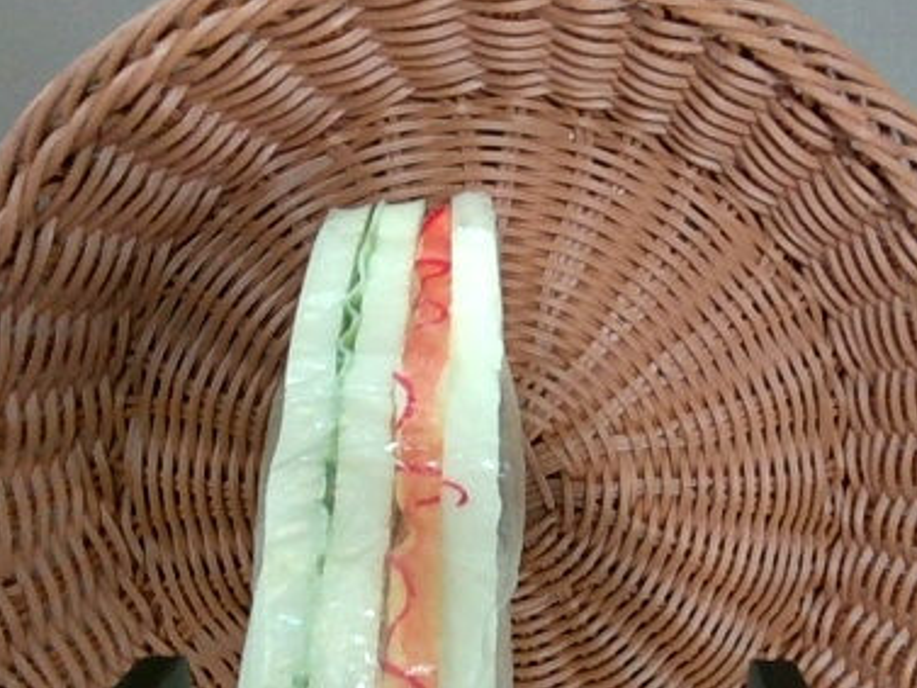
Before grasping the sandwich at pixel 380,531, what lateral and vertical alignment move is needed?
I'd say 0.022 m left and 0.014 m up.
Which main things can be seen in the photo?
wrapped sandwich, wicker basket, gripper tips
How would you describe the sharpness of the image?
slightly soft and grainy
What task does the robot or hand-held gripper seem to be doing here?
picking or placing wrapped food
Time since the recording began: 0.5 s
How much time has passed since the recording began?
0.5 s
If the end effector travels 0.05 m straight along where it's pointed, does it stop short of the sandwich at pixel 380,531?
no
